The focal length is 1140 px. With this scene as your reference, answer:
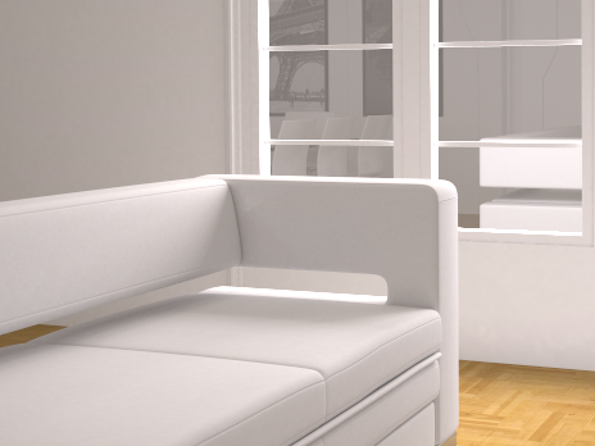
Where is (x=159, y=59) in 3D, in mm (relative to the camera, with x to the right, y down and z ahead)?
(-624, -744, 5199)

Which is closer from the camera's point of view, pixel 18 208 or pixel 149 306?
pixel 18 208

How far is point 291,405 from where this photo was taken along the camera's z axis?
2322mm

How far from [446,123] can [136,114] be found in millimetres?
1491

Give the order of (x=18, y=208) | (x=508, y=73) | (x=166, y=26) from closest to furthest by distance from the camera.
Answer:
(x=18, y=208), (x=508, y=73), (x=166, y=26)

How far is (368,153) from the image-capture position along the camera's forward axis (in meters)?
4.84

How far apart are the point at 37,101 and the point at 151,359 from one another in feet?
10.6

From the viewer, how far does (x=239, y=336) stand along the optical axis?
108 inches

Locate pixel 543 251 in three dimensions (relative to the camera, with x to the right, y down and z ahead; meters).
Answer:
(0.98, 0.12, 4.49)

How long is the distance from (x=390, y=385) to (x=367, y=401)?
5.9 inches

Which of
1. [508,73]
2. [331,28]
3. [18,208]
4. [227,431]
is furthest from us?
[331,28]

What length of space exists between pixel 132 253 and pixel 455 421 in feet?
3.50

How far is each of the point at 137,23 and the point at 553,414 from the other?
2615 mm

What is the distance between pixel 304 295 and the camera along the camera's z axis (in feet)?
11.2

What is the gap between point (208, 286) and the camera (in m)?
5.21

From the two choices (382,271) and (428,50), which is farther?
(428,50)

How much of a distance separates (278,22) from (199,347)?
2582mm

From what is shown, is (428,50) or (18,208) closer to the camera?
(18,208)

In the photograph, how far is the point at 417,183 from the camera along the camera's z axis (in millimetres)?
3135

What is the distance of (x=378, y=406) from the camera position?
2.76 m

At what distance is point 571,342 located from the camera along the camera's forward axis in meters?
4.48

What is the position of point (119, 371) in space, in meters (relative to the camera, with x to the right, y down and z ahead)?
(-0.37, 0.30, 2.44)

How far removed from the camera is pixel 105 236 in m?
2.82
